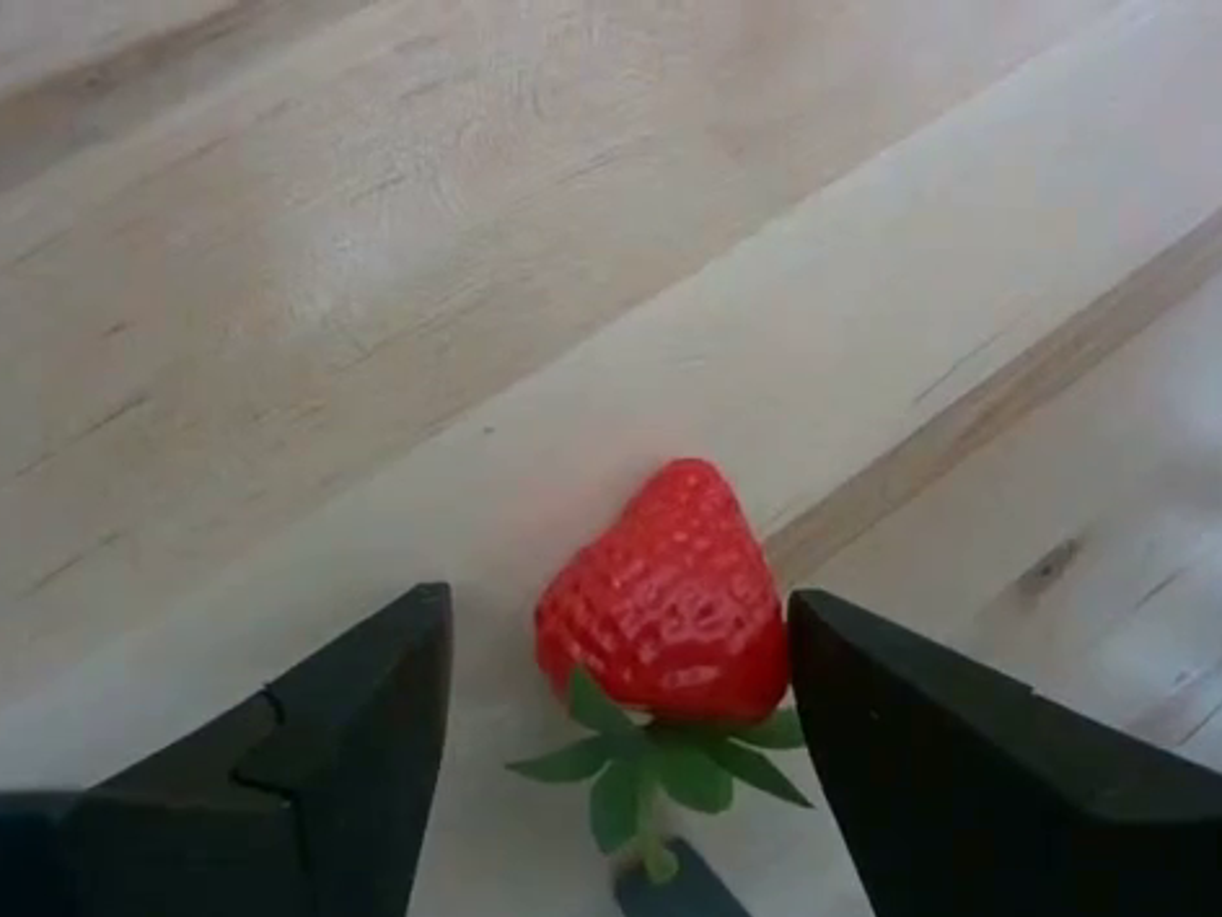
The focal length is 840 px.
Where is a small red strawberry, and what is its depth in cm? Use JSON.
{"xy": [656, 620], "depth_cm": 9.8}
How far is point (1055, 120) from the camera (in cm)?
13.4
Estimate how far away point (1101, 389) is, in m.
0.16
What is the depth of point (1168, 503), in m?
0.18
